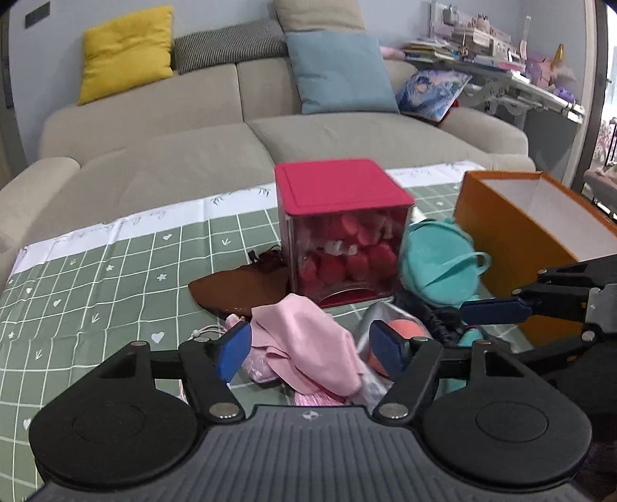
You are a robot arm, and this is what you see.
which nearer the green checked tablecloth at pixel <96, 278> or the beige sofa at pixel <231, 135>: green checked tablecloth
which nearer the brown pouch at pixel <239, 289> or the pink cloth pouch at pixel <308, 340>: pink cloth pouch
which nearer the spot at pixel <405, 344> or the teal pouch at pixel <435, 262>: spot at pixel <405, 344>
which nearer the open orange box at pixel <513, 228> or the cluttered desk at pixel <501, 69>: open orange box
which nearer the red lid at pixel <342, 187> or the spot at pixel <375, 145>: red lid at pixel <342, 187>
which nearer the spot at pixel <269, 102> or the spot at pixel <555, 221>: spot at pixel <555, 221>
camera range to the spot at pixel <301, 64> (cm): 95
